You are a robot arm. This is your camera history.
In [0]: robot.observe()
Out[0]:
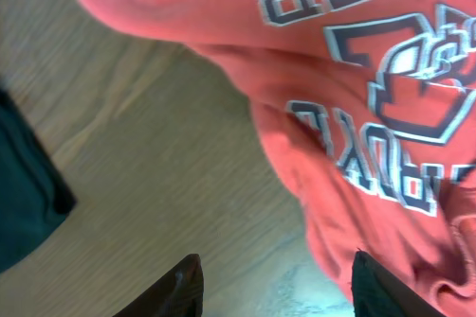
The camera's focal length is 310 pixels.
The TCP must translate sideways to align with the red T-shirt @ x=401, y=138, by 2.9 in right.
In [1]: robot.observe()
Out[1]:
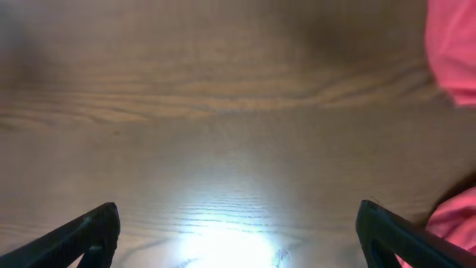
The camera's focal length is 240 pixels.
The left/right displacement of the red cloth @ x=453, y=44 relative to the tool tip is 10.8 in right.
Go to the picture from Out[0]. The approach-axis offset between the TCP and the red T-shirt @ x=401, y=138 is 3.9 in.
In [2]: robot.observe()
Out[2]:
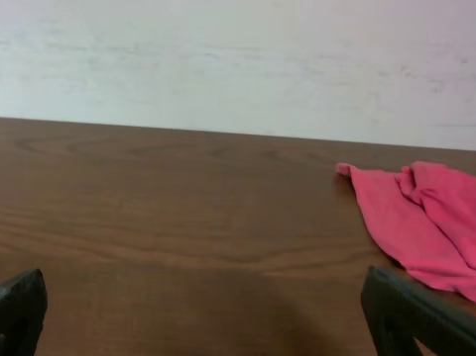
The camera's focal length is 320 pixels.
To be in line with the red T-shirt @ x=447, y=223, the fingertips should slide 12.0 in right.
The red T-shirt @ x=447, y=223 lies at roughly 15.6 in from the camera.
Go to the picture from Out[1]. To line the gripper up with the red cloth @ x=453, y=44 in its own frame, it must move 1.8 in up.
